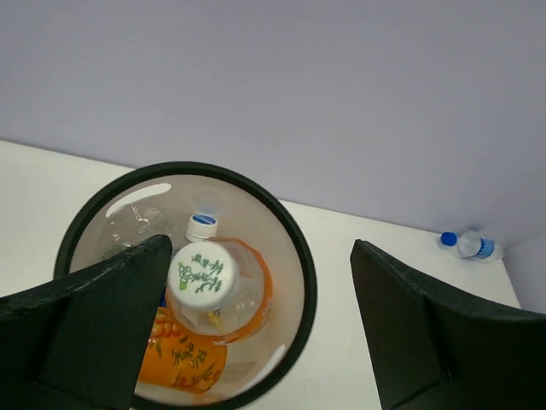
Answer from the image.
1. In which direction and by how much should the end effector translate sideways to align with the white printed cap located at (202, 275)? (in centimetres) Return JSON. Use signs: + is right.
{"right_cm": -4.3}
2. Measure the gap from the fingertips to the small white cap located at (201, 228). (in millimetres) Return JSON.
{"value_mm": 202}
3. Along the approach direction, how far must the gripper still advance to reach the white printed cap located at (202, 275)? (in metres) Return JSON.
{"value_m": 0.030}
